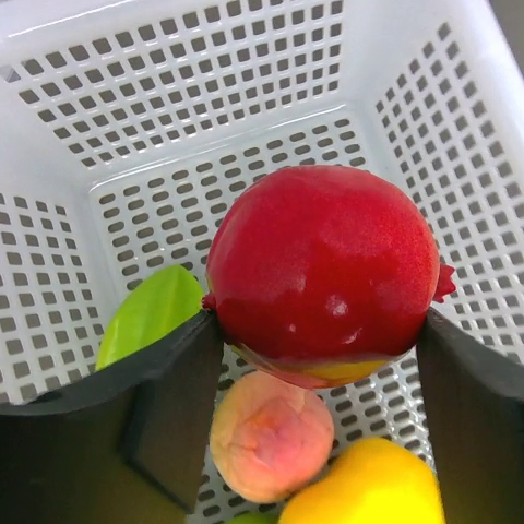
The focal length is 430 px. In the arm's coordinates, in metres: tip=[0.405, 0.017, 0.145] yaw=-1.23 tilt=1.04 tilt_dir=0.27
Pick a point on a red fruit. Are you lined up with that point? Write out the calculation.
Red fruit: at (323, 270)
Spot straight below the gripper: (318, 317)
Offset right in the picture ≈ -0.002 m
Offset up in the picture ≈ 0.011 m
Picture right, in the arm's axes = (cos(yaw), sin(yaw)) = (cos(-1.23), sin(-1.23)) = (0.334, -0.942)
Picture up, in the arm's axes = (-sin(yaw), cos(yaw)) = (0.942, 0.334)
Move = offset right × picture right + offset up × picture up = -0.002 × (0.334, -0.942) + 0.011 × (0.942, 0.334) = (0.010, 0.006) m
Target = tip + move = (0.405, 0.017) + (0.010, 0.006) = (0.415, 0.023) m
Length of the move = √(0.010² + 0.006²) = 0.012 m
Lined up (within 0.02 m)? 0.012 < 0.02, so yes
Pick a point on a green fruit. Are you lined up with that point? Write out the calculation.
Green fruit: at (168, 297)
Spot straight below the gripper: (318, 317)
Offset right in the picture ≈ -0.072 m
Offset up in the picture ≈ 0.014 m
Picture right, in the arm's axes = (cos(yaw), sin(yaw)) = (cos(-1.23), sin(-1.23)) = (0.334, -0.942)
Picture up, in the arm's axes = (-sin(yaw), cos(yaw)) = (0.942, 0.334)
Move = offset right × picture right + offset up × picture up = -0.072 × (0.334, -0.942) + 0.014 × (0.942, 0.334) = (-0.011, 0.072) m
Target = tip + move = (0.405, 0.017) + (-0.011, 0.072) = (0.394, 0.089) m
Length of the move = √((-0.011)² + 0.072²) = 0.073 m
Lined up (within 0.02 m)? 0.073 ≥ 0.02, so no
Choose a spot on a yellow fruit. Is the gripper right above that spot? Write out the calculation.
Yellow fruit: at (377, 483)
Spot straight below the gripper: (318, 317)
Offset right in the picture ≈ 0.035 m
Offset up in the picture ≈ -0.076 m
Picture right, in the arm's axes = (cos(yaw), sin(yaw)) = (cos(-1.23), sin(-1.23)) = (0.334, -0.942)
Picture up, in the arm's axes = (-sin(yaw), cos(yaw)) = (0.942, 0.334)
Move = offset right × picture right + offset up × picture up = 0.035 × (0.334, -0.942) + (-0.076) × (0.942, 0.334) = (-0.060, -0.058) m
Target = tip + move = (0.405, 0.017) + (-0.060, -0.058) = (0.345, -0.041) m
Length of the move = √((-0.060)² + (-0.058)²) = 0.083 m
Lined up (within 0.02 m)? 0.083 ≥ 0.02, so no
